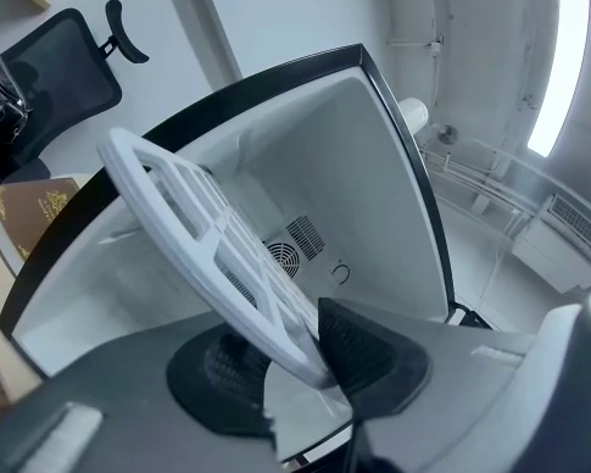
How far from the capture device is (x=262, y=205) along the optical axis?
1.043 ft

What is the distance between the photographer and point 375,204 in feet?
0.72

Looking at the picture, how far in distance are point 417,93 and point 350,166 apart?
6.593 ft

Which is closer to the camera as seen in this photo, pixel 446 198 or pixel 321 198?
pixel 321 198

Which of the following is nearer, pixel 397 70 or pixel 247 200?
pixel 247 200

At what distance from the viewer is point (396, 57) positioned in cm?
113.6

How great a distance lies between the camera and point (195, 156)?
105mm

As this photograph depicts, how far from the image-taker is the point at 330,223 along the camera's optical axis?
36.5 centimetres

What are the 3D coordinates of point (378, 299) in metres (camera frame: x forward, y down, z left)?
(0.328, 0.121, -0.155)

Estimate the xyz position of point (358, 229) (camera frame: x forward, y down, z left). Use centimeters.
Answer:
(29.3, -1.0, -10.4)

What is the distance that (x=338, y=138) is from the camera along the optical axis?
7.33 inches

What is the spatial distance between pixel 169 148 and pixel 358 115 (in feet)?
0.53

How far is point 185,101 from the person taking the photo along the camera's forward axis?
76.6 cm

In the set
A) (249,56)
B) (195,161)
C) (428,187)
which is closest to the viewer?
(195,161)

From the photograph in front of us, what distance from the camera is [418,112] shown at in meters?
0.24

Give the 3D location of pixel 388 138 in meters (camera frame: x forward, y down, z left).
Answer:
(0.143, -0.088, -0.086)

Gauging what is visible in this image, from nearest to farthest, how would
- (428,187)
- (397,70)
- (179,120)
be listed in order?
(179,120) → (428,187) → (397,70)

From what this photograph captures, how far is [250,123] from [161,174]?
0.239 ft

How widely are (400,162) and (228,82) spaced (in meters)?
1.16

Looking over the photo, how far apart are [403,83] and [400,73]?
106 mm

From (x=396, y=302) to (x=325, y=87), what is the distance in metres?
0.33

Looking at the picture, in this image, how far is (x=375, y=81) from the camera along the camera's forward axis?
0.12 metres

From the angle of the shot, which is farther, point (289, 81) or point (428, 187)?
point (428, 187)
